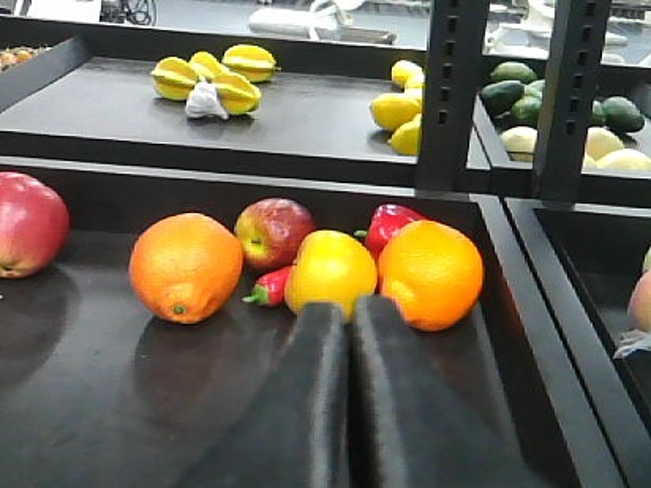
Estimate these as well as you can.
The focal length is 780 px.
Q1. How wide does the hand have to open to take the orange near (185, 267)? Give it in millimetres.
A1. Somewhere near 91 millimetres.

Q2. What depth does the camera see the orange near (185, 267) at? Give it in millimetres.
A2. Roughly 645 millimetres.

